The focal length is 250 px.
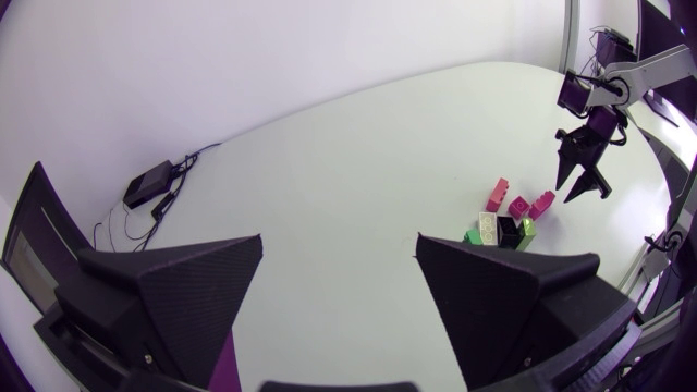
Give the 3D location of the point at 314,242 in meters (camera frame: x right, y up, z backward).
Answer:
(-0.042, -0.122, -0.453)

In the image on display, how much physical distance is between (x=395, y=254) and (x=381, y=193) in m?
0.14

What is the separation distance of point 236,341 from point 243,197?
13.70 inches

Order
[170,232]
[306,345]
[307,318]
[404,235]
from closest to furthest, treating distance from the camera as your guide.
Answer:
[306,345] < [307,318] < [404,235] < [170,232]

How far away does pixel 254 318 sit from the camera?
36.8 cm

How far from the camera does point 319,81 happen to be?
0.76m

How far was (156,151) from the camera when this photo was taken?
29.97 inches

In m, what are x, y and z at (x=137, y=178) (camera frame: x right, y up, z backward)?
(-0.786, -0.003, -0.746)

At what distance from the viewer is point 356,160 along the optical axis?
1.885ft

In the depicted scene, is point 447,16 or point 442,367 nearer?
point 442,367

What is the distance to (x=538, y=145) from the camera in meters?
0.46

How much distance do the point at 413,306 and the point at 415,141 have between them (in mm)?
381

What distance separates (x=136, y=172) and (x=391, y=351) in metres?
1.08

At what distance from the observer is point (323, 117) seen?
0.75 metres

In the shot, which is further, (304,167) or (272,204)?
(304,167)

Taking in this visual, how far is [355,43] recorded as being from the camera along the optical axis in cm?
69.6

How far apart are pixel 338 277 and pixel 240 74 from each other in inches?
25.18

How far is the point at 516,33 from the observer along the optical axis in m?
0.74

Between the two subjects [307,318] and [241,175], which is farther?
[241,175]

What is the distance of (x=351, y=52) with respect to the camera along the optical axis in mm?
717

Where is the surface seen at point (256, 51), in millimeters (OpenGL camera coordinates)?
(-240, 374, -645)

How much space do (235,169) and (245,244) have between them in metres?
0.64

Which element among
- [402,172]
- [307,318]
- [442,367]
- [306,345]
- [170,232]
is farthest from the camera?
[170,232]
